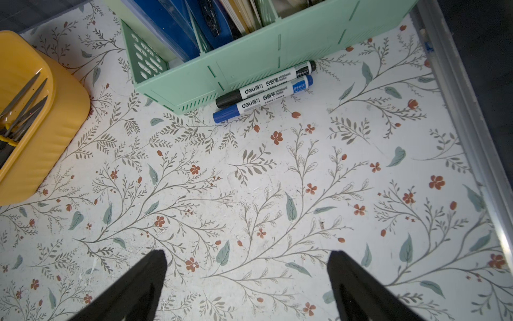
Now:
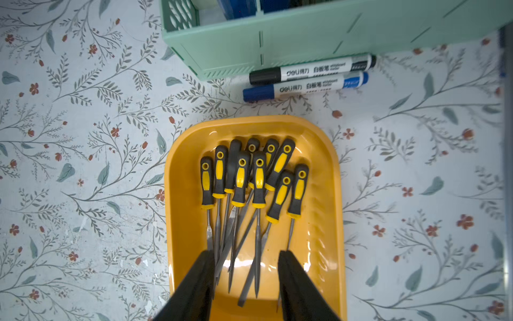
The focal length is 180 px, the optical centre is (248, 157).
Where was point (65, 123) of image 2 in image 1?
[72, 177]
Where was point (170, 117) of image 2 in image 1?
[158, 151]
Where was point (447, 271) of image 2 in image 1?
[435, 234]
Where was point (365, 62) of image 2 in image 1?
[306, 67]
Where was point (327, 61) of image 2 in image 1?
[276, 74]
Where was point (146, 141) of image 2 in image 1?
[140, 176]
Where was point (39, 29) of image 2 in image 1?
hidden
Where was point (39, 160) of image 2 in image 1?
[53, 214]
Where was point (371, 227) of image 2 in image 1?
[351, 208]
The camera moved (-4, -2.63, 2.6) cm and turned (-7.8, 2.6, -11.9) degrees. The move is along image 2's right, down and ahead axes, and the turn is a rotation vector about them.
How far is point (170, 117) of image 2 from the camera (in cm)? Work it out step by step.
In image 1: (158, 151)
Lens distortion: small
Without the rotation = (158, 151) rotated by (7.8, -2.6, 11.9) degrees = (151, 106)
Disparity in x = 151 - 170 = -19 px
Pixels from centre = 151 - 248 = -97 px
Depth = (focal length × move right - pixels from centre × move ahead) / disparity = (180 × (-4) - (-97) × 2.6) / (-19) = (-720 - (-252.2)) / (-19) = -467.8 / (-19) = 24.6 cm
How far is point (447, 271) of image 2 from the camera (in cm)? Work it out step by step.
In image 1: (435, 234)
Lens distortion: small, but non-square pixels can throw off triangulation
Depth ≈ 21.3 cm
